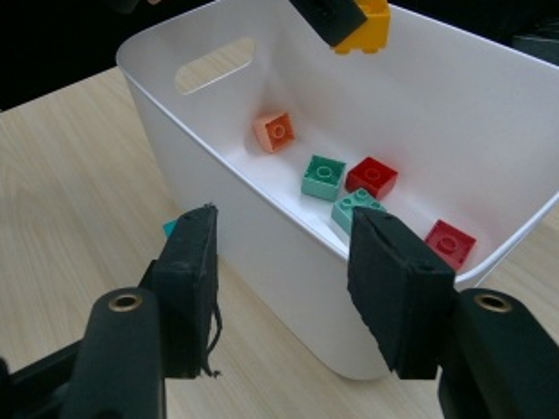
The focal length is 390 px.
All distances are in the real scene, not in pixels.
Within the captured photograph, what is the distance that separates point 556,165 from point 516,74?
0.194 feet

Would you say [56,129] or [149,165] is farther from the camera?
[56,129]

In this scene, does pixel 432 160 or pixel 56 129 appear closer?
pixel 432 160

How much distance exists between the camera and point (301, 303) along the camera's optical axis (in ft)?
0.720

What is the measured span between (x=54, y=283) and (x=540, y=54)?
196.7cm

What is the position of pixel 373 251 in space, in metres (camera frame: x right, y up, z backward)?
(0.020, -0.009, -0.087)

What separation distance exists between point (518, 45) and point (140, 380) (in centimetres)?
207.0

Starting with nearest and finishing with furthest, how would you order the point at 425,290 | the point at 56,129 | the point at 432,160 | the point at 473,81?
the point at 425,290, the point at 473,81, the point at 432,160, the point at 56,129

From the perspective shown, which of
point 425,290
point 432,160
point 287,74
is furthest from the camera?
point 287,74

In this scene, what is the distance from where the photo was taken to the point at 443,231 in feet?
1.050

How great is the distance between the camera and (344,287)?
165mm

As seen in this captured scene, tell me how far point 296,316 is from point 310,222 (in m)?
0.115

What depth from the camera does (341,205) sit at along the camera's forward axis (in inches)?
12.82

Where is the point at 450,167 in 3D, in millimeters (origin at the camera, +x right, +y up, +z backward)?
(132, 33, -313)

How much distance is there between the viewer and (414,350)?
76 mm

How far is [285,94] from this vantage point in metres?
0.389

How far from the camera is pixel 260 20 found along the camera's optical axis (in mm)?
330

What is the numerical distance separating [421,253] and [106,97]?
0.490 m

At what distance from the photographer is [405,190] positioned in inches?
13.92

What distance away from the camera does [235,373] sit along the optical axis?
26.3cm

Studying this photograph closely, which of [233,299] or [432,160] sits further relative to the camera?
[432,160]

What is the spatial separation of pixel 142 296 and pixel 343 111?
32.7cm

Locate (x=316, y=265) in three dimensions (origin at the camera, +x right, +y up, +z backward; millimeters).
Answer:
(16, -25, -175)
